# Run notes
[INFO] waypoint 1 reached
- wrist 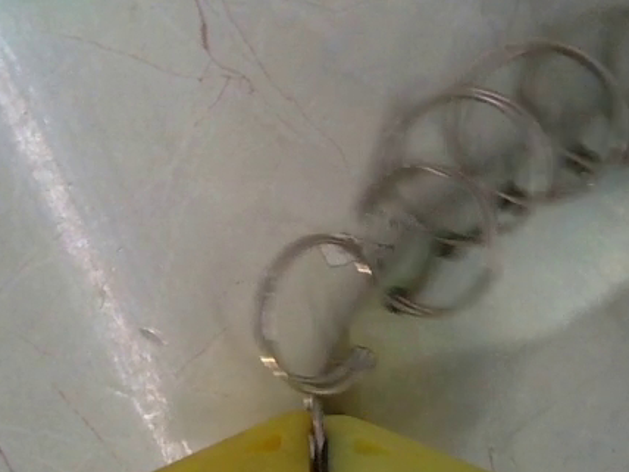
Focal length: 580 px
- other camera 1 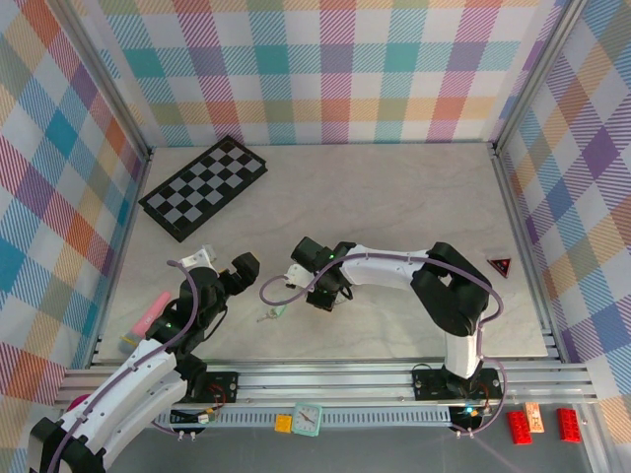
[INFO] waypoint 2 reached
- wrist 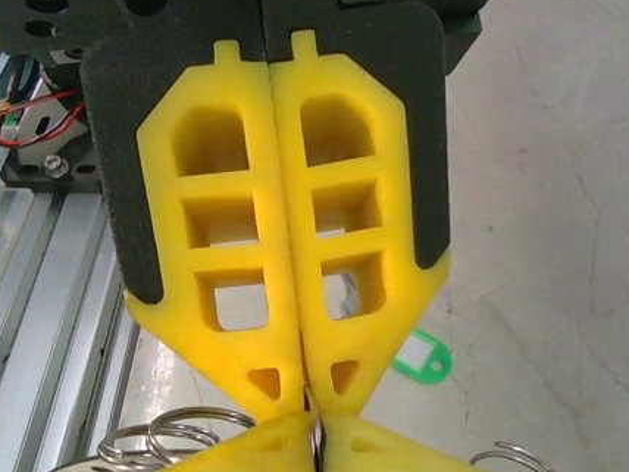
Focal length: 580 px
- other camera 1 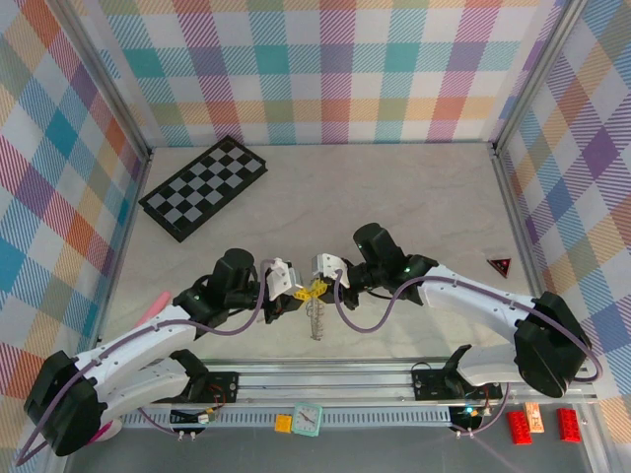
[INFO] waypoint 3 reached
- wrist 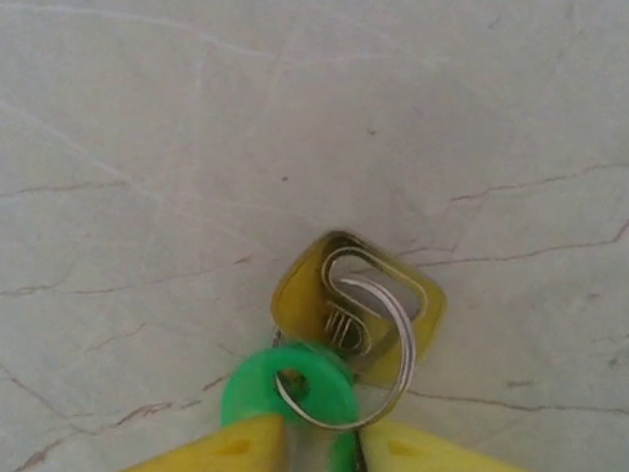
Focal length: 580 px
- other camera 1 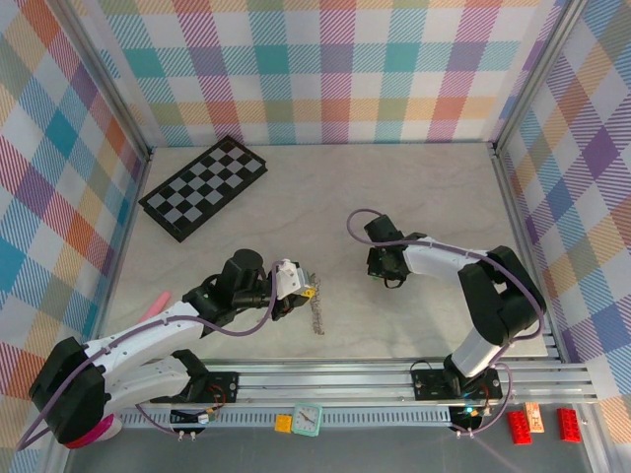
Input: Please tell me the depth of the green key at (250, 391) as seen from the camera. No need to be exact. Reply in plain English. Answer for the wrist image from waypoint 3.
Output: Estimated at 0.09 m.
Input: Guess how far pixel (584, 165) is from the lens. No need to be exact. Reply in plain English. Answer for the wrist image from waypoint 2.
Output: Somewhere near 0.33 m.
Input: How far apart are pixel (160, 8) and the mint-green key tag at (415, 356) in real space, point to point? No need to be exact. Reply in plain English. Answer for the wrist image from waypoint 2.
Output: Roughly 0.21 m.
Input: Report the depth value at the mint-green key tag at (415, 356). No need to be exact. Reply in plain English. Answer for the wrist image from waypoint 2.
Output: Roughly 0.27 m from the viewpoint.
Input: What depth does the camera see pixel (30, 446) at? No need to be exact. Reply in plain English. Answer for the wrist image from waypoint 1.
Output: Around 0.10 m.
